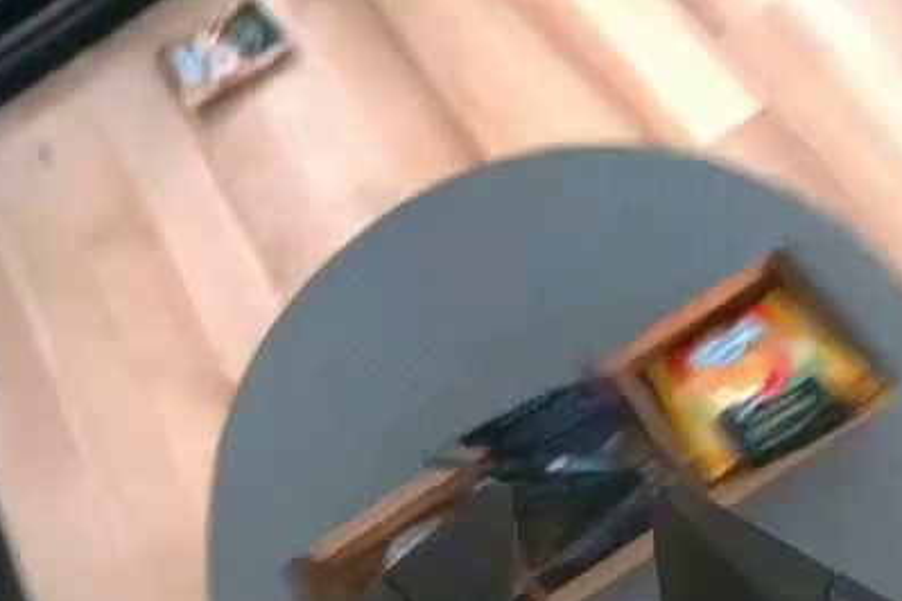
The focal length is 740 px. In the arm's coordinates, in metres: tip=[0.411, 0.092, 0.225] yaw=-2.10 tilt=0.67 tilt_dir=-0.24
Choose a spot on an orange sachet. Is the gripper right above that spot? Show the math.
Orange sachet: pixel (765, 385)
Where the gripper would land: (657, 571)
Error right in the picture ≈ 0.047 m
Error up in the picture ≈ 0.068 m
Picture right, in the arm's axes = (cos(yaw), sin(yaw)) = (cos(-2.10), sin(-2.10)) = (-0.505, -0.863)
Picture up, in the arm's axes = (-sin(yaw), cos(yaw)) = (0.863, -0.505)
Move = error right · picture right + error up · picture up = 0.047 · (-0.505, -0.863) + 0.068 · (0.863, -0.505) = (0.035, -0.075) m
Goal = tip + move = (0.411, 0.092) + (0.035, -0.075) = (0.446, 0.017) m
Distance to move = √(0.035² + (-0.075)²) = 0.083 m
Lined up (within 0.02 m)? 0.083 ≥ 0.02, so no
